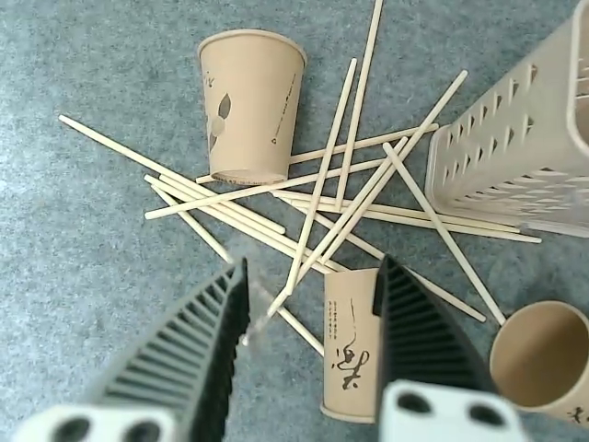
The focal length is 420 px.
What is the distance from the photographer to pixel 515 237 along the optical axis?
11.92 inches

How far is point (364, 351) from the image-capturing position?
0.23 metres

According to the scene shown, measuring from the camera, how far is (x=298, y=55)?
0.866 feet

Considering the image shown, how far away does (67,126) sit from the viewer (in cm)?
29.3

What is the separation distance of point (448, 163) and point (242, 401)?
211mm

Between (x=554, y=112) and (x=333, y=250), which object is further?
(x=333, y=250)

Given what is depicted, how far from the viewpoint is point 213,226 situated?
0.970 feet

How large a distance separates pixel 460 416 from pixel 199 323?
6.0 cm

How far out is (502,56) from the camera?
0.31 meters

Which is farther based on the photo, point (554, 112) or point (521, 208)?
point (521, 208)

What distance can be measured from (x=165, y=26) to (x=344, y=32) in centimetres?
12.9

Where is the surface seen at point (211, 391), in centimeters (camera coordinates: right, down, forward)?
(-1.6, 3.6, 8.7)

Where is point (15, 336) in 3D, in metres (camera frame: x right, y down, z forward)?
(-0.184, 0.079, 0.285)

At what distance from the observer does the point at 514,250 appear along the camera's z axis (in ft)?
1.00

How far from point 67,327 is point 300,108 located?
222 millimetres

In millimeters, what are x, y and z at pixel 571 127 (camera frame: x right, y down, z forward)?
(104, -33, 154)

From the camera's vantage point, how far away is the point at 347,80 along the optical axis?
304 mm

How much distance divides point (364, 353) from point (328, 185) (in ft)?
0.40

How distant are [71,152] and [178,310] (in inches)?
9.11

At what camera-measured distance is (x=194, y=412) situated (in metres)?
0.08
